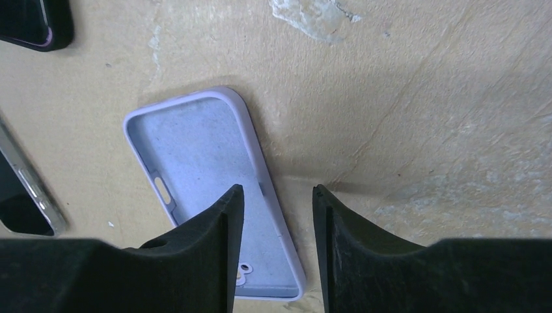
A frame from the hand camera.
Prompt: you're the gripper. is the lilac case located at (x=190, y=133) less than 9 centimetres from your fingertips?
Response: Yes

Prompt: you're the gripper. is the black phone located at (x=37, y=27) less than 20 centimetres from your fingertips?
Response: Yes

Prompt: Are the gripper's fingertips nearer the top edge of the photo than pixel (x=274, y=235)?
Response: Yes

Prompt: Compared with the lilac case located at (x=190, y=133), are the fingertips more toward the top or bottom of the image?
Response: Bottom

